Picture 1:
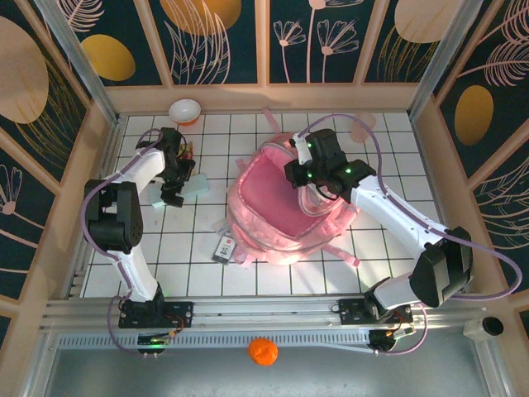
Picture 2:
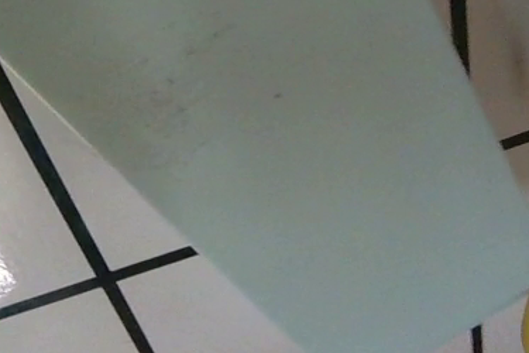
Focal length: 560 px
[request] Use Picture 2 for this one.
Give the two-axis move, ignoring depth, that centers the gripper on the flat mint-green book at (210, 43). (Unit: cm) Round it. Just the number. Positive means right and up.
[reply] (-1, 4)
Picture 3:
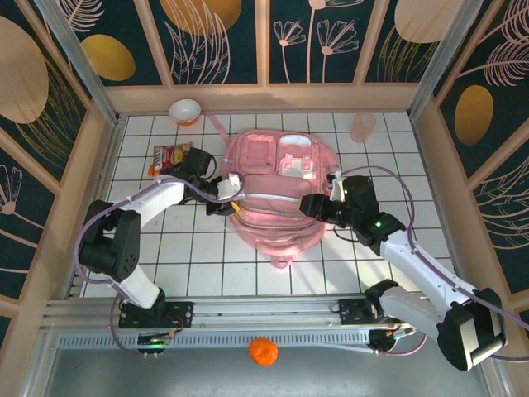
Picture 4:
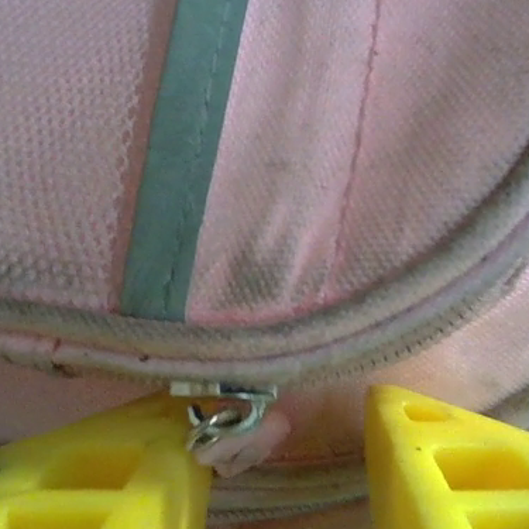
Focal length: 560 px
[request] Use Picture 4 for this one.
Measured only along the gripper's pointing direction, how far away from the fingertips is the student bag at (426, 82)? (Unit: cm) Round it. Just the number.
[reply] 2
